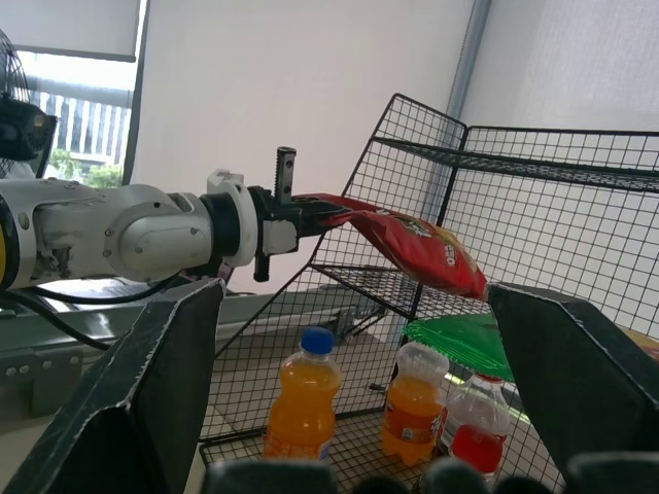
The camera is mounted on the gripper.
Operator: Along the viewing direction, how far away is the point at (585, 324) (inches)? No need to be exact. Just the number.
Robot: 3
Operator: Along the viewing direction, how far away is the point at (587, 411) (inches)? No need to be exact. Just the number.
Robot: 3
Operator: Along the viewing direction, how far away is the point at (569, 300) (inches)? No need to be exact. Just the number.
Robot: 3
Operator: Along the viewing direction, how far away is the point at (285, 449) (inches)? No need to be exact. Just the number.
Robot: 14
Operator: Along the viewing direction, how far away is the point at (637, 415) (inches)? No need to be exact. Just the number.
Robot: 2
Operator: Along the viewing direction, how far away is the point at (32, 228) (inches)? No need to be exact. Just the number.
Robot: 9
